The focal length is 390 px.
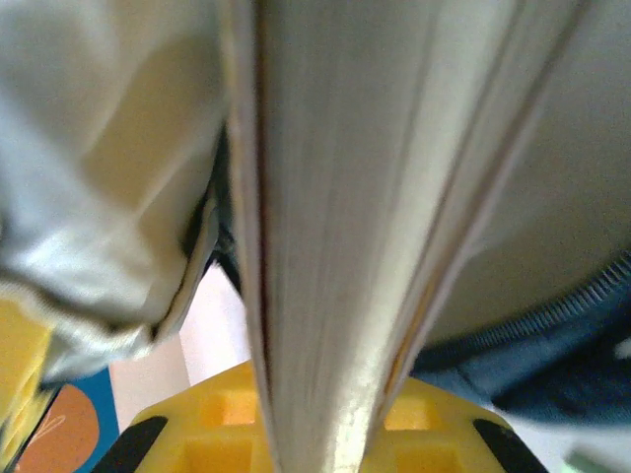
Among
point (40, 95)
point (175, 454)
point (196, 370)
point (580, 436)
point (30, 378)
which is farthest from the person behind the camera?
point (196, 370)

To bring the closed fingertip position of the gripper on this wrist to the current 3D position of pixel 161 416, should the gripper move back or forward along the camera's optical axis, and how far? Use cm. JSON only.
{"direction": "back", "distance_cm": 3.0}

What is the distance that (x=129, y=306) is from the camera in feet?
0.42

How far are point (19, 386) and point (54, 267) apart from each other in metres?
0.03

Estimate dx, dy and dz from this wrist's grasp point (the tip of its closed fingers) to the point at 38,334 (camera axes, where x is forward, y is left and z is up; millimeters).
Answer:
(17, 81, 5)

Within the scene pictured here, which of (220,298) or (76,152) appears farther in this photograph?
(220,298)

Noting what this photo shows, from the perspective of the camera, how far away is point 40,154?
8.5 cm

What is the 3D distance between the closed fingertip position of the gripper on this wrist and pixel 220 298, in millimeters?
456

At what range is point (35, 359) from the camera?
0.11 metres

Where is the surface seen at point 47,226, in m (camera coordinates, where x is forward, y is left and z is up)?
(0.096, 0.066, 0.002)

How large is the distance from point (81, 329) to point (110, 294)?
0.01 metres

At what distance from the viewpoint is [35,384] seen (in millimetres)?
114

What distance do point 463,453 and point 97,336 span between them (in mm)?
116

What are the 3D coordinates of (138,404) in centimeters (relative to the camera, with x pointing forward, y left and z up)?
(74.2, 33.6, -32.8)

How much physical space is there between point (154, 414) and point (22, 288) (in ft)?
0.23

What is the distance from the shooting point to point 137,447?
0.06 m

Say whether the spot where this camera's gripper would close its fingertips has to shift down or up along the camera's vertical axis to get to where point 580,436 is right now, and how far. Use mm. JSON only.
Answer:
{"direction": "down", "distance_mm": 50}

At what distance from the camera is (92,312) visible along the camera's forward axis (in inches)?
4.85

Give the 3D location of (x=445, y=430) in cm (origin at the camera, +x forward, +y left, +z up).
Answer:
(6.0, -2.1, -3.1)

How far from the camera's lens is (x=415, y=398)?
7.0 centimetres

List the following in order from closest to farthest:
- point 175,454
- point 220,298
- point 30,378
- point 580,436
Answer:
point 175,454, point 30,378, point 580,436, point 220,298

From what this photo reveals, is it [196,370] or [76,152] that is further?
[196,370]

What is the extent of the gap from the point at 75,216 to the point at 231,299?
1.328ft

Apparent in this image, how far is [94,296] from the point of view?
0.388 feet

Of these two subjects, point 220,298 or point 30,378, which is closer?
point 30,378

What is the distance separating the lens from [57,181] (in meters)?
0.09
